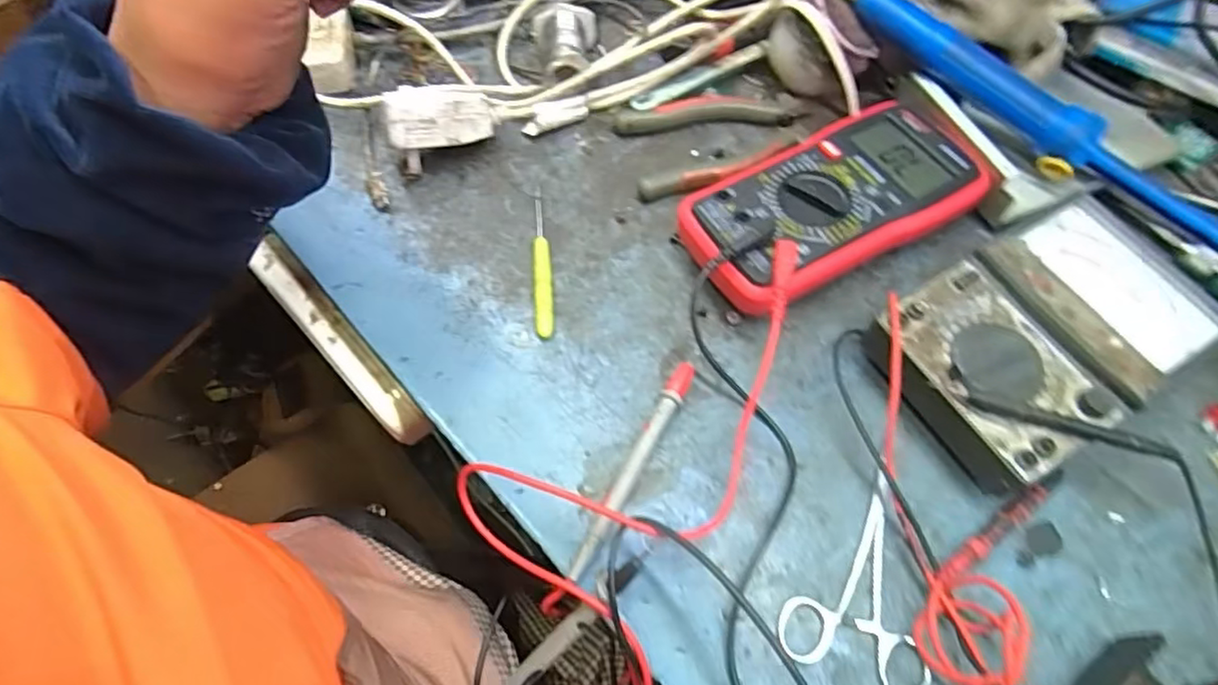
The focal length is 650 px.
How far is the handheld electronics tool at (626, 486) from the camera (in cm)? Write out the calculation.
Edge pixels: (687, 361), (549, 610)
Real span across the line of sight ~ 14.6 cm
Apparent span = sqrt((687 - 549)**2 + (610 - 361)**2) = 285 px
Depth = focal length * real span / apparent span = 650 * 14.6 / 285 = 33.3 cm
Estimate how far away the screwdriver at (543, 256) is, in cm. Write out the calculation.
Edge pixels: (538, 192), (546, 339)
Real span across the line of sight ~ 9.1 cm
Apparent span = sqrt((546 - 538)**2 + (339 - 192)**2) = 147 px
Depth = focal length * real span / apparent span = 650 * 9.1 / 147 = 40.2 cm
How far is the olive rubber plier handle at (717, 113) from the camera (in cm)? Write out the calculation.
Edge pixels: (611, 124), (799, 111)
Real span across the line of sight ~ 13.3 cm
Apparent span = sqrt((799 - 611)**2 + (124 - 111)**2) = 188 px
Depth = focal length * real span / apparent span = 650 * 13.3 / 188 = 46.0 cm
